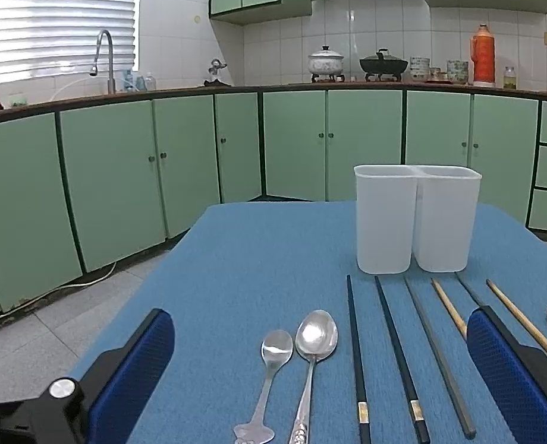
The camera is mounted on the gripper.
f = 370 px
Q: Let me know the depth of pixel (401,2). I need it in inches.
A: About 79.0 inches
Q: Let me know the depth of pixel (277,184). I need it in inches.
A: About 93.8 inches
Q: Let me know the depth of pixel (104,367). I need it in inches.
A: About 3.2 inches
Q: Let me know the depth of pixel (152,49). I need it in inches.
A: About 81.5 inches
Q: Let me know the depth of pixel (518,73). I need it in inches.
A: About 68.7 inches
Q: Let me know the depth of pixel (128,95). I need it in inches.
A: About 56.8 inches
